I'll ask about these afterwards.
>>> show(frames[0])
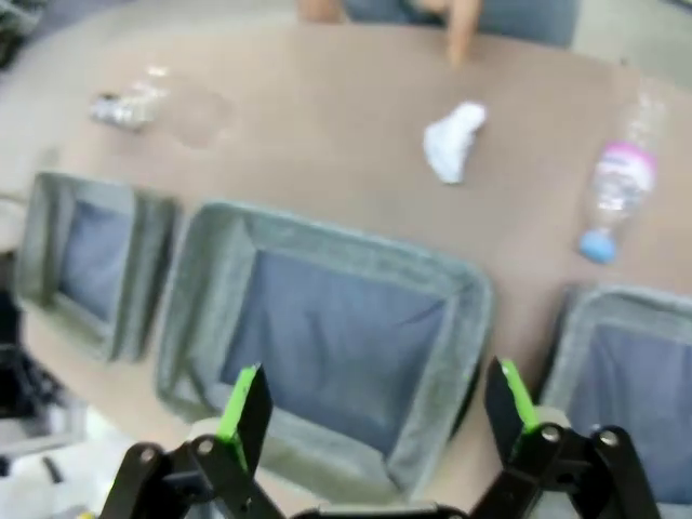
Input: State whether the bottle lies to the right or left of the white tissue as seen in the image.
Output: Right.
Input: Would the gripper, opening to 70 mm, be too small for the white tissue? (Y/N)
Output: N.
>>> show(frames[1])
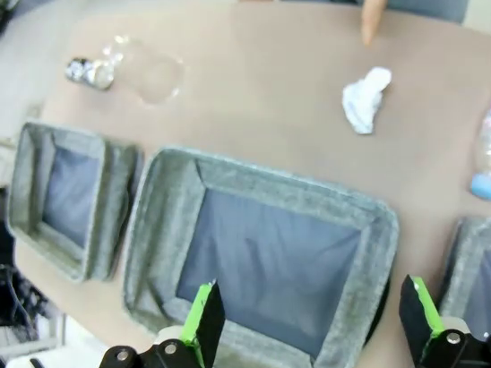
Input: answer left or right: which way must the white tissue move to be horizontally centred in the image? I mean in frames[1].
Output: Left.
